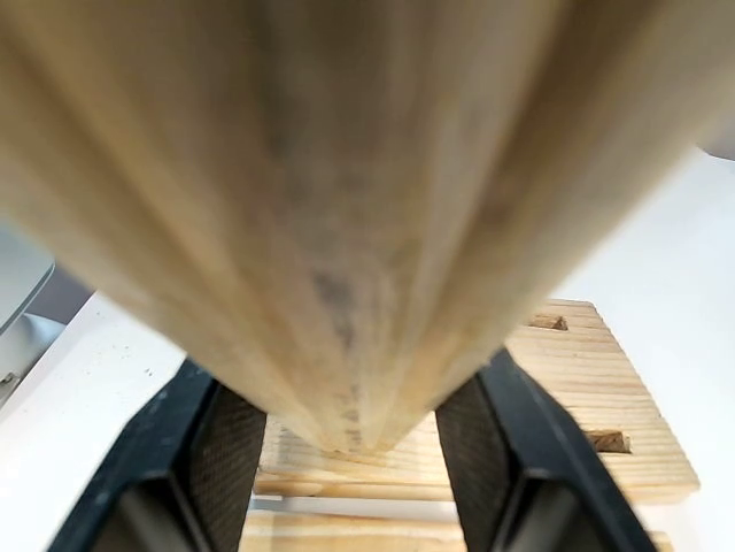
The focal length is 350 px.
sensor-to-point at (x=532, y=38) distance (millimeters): 30
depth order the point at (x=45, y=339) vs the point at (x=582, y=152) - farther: point at (x=45, y=339)
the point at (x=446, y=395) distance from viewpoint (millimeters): 75
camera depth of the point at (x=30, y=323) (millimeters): 219
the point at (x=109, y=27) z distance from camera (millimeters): 28
